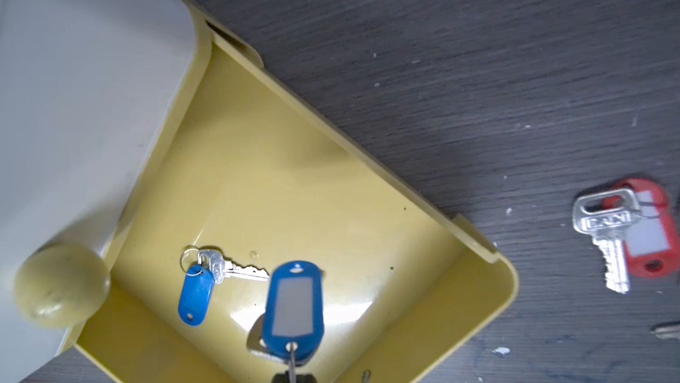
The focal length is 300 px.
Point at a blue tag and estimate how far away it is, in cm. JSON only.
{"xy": [197, 286], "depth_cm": 22.3}
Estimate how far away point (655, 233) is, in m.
0.15
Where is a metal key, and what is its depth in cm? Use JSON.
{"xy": [604, 224], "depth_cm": 15.2}
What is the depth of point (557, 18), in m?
0.14
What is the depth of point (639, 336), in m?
0.16
